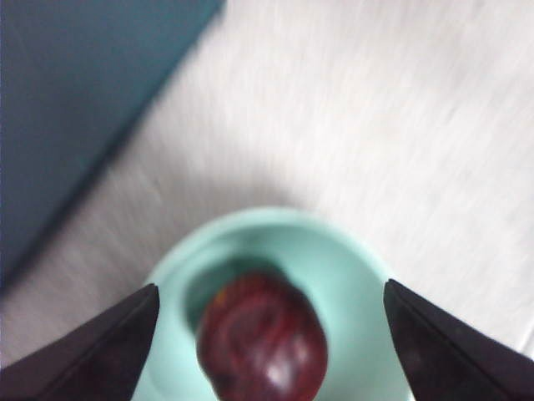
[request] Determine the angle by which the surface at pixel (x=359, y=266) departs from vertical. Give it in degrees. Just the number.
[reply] 23
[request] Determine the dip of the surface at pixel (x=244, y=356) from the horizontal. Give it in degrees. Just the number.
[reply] 23
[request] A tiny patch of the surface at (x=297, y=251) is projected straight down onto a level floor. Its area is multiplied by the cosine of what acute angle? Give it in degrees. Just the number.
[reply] 55
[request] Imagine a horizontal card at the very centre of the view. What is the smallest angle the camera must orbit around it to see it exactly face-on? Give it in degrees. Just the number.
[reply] 9
